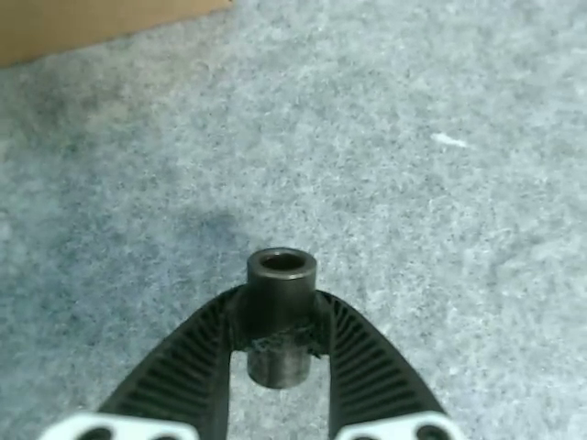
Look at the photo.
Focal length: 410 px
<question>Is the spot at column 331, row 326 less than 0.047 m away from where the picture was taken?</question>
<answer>Nope.</answer>
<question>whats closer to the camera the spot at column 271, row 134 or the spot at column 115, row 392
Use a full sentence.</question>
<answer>Measured from the camera, the closer of the spot at column 271, row 134 and the spot at column 115, row 392 is the spot at column 115, row 392.</answer>
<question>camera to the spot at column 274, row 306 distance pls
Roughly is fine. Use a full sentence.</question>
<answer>The spot at column 274, row 306 is at a depth of 0.10 m.</answer>
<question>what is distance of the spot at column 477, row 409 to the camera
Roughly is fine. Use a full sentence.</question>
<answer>The camera sees the spot at column 477, row 409 at a depth of 0.15 m.</answer>
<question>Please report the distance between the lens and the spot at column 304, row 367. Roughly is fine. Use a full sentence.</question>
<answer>The depth of the spot at column 304, row 367 is 0.11 m.</answer>
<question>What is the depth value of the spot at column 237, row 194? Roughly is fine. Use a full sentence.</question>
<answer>The camera depth at the spot at column 237, row 194 is 0.16 m.</answer>
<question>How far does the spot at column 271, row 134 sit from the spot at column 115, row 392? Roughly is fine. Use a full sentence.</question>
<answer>Between the spot at column 115, row 392 and the spot at column 271, row 134, the distance is 0.10 m.</answer>
